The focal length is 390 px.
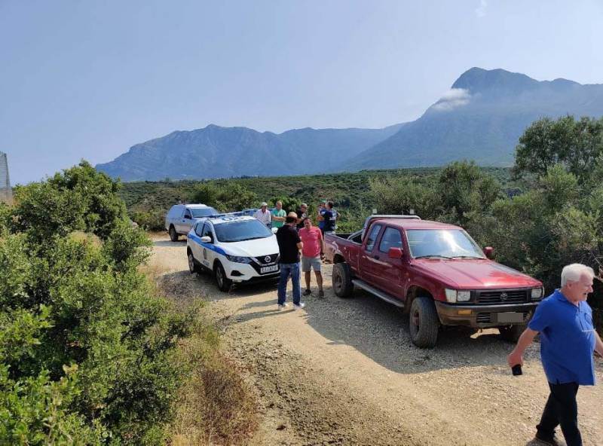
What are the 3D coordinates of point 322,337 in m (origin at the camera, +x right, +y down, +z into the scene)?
(0.34, 1.87, 6.31)

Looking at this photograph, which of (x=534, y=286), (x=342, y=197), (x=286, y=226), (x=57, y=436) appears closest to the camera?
(x=57, y=436)

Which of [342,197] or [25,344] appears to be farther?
[342,197]

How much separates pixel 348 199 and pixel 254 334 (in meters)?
40.3

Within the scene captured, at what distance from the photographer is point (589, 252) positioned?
7.04m

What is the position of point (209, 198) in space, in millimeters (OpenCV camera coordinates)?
(-6433, -1721, 27281)

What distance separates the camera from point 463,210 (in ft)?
55.7

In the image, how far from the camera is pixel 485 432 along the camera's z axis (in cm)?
382

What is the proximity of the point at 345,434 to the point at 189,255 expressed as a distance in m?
8.40

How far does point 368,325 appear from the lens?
22.4ft

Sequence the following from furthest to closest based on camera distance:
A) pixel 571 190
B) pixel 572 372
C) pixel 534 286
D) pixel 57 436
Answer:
1. pixel 571 190
2. pixel 534 286
3. pixel 572 372
4. pixel 57 436

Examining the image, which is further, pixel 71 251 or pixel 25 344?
pixel 71 251

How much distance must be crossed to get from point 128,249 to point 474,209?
14.4 metres

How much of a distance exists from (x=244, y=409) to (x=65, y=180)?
8559 millimetres

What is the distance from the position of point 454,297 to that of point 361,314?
2454mm

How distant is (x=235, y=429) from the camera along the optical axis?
4160 millimetres

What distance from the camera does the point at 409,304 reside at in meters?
6.15

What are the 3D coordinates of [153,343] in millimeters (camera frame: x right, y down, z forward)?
(-1543, 1253, 4047)

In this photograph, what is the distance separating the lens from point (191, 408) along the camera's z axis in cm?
439

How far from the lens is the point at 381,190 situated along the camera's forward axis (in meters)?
18.3

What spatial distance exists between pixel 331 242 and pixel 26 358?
7.14 meters

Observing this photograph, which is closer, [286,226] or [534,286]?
[534,286]

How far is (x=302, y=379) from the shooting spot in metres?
5.01
